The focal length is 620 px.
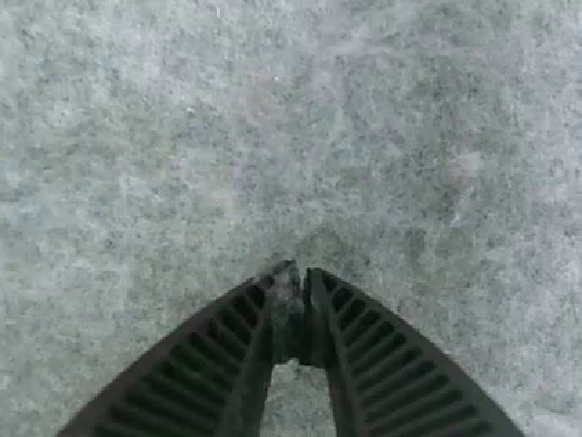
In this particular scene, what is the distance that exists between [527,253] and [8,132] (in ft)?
0.420

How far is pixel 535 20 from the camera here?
0.167 meters

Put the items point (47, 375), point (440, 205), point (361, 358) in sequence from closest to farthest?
point (361, 358) < point (47, 375) < point (440, 205)

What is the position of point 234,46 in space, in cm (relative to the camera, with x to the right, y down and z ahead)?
(-1.3, -4.1, 14.8)

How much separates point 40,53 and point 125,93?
0.062ft

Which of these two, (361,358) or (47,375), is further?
(47,375)

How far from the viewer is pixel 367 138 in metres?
0.154

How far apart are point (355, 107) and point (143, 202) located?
56 mm

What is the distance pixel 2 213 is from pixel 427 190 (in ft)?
0.317

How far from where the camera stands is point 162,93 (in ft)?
0.472

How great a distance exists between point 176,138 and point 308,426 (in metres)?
0.072

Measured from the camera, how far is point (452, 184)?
15.9 cm

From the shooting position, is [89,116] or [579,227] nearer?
[89,116]

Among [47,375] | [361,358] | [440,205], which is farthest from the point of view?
[440,205]

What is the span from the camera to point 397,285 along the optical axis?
154 mm

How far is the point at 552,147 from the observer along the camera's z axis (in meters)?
0.167

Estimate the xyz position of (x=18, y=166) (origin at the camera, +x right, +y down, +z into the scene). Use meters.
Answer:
(-0.056, -0.011, 0.136)

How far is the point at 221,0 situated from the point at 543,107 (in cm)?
9.1

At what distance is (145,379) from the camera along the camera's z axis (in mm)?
96

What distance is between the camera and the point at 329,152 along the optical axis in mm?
151

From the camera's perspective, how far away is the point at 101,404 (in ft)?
0.296

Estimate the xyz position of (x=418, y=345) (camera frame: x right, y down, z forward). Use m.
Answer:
(0.021, 0.021, 0.103)

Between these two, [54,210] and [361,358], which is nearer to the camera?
[361,358]
